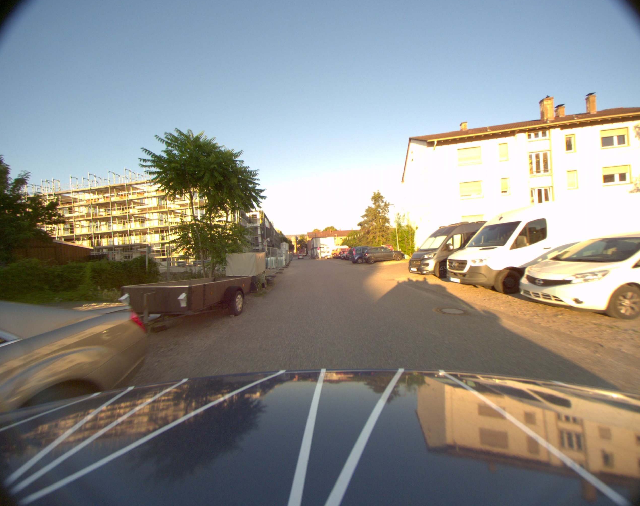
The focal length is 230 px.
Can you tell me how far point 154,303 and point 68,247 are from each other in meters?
9.21

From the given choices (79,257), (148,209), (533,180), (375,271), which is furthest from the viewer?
(148,209)

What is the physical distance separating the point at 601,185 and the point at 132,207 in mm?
51823

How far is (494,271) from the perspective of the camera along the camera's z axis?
6313 millimetres

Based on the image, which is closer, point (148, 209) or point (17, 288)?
point (17, 288)

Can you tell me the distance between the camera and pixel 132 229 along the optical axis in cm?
3079

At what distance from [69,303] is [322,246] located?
5768 cm

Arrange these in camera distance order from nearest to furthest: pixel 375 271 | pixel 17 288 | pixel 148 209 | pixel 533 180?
pixel 17 288
pixel 375 271
pixel 533 180
pixel 148 209

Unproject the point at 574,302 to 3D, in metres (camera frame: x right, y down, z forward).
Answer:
(4.73, 0.92, 4.17)

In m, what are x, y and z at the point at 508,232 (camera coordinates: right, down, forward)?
(6.58, -0.71, 7.89)

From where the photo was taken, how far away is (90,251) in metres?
10.2

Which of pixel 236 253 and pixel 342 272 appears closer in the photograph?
pixel 236 253

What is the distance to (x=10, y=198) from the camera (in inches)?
307

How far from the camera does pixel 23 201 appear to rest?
7.54 metres

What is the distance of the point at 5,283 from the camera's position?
17.4 feet

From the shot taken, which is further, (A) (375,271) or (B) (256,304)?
(A) (375,271)

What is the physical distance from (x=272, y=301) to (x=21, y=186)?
9.34 meters

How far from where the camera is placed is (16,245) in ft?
23.8

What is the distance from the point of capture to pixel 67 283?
20.9ft

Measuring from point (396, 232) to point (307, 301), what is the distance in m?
20.2

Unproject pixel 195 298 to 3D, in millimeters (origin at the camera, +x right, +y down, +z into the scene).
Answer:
(-2374, 866, 4460)

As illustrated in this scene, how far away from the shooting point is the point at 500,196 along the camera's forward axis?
18092 millimetres

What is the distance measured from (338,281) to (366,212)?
7017cm
